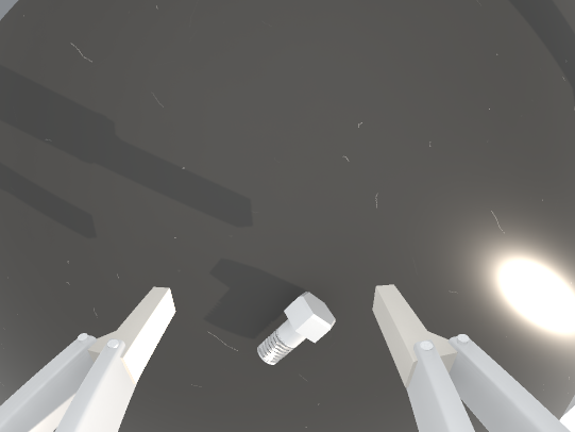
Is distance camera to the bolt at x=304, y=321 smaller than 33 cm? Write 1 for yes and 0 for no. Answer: 1
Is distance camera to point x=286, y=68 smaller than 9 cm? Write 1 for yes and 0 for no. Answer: 0
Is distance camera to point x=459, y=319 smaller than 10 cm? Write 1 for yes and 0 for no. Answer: 0
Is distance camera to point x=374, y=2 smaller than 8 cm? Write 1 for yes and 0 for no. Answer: 0
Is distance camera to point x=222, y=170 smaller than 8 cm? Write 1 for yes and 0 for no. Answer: 0
